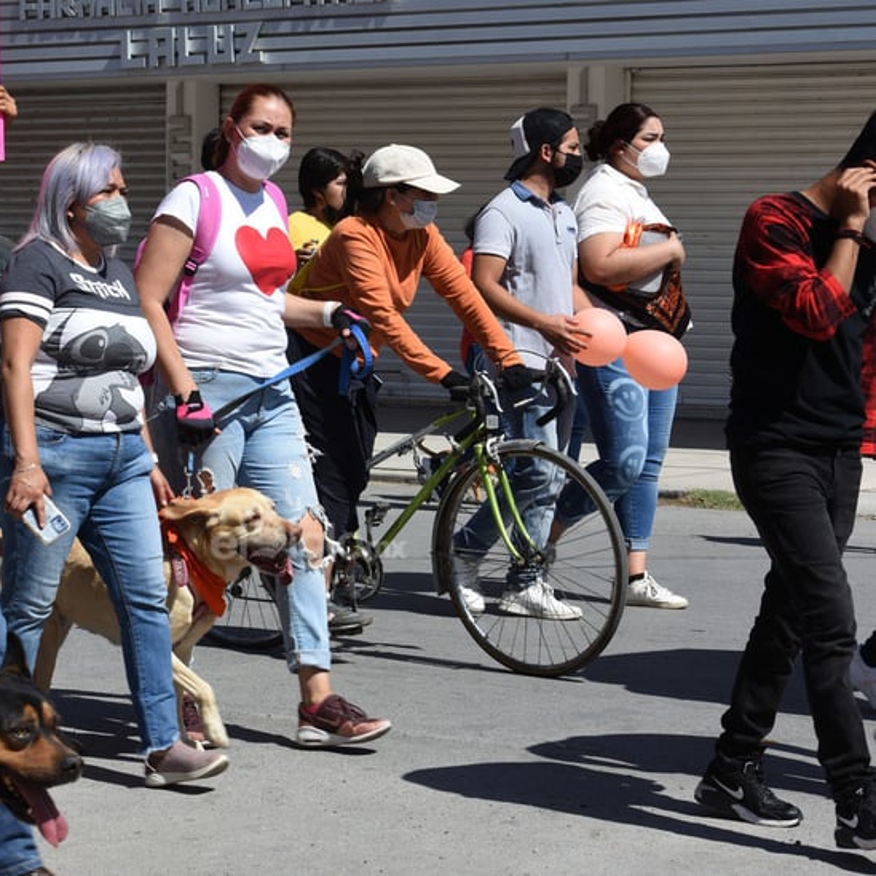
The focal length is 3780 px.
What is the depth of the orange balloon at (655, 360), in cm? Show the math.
Opposite edges: (622, 360), (688, 360)
Physical span ≈ 27.6 cm
Span in pixels = 688 − 622 = 66 px
Depth = focal length × physical span ÷ span in pixels = 3780 × 27.6 ÷ 66 = 1580.7 cm
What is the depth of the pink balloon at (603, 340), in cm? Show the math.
Opposite edges: (600, 307), (600, 367)
Physical span ≈ 24.3 cm
Span in pixels = 367 − 307 = 60 px
Depth = focal length × physical span ÷ span in pixels = 3780 × 24.3 ÷ 60 = 1530.9 cm
